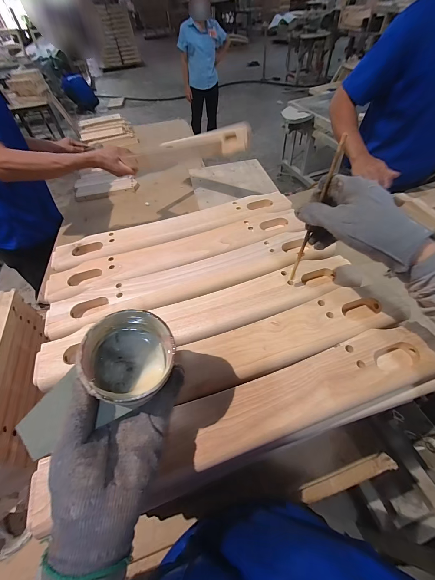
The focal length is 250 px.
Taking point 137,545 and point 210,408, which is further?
point 137,545

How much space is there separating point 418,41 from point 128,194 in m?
1.12

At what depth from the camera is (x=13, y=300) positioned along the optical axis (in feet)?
1.48

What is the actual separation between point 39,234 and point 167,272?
804 millimetres

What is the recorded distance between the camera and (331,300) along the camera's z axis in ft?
1.20

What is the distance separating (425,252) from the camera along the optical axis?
0.22 meters

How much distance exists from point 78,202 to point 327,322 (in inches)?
47.26

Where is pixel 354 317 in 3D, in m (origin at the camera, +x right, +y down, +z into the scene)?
(0.203, 0.040, 0.367)

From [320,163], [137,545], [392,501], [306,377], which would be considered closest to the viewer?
[306,377]

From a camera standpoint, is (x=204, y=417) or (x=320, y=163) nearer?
(x=204, y=417)

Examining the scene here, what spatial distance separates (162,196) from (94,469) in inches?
43.48

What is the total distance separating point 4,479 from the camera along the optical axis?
0.35 meters

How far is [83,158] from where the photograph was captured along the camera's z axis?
0.72m

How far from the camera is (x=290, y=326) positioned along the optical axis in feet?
1.13

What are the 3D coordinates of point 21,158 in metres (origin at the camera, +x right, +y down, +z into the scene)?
(-0.538, -0.361, 0.679)

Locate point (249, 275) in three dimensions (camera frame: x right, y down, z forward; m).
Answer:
(0.053, -0.024, 0.414)

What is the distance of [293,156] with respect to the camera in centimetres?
237.8

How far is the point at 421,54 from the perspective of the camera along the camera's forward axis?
73.2cm

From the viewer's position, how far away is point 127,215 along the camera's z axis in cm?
105.8

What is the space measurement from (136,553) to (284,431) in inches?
15.82

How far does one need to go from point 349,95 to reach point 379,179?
0.34 metres

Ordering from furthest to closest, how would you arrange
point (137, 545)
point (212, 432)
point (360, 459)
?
point (360, 459) → point (137, 545) → point (212, 432)

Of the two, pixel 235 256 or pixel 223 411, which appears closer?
pixel 223 411
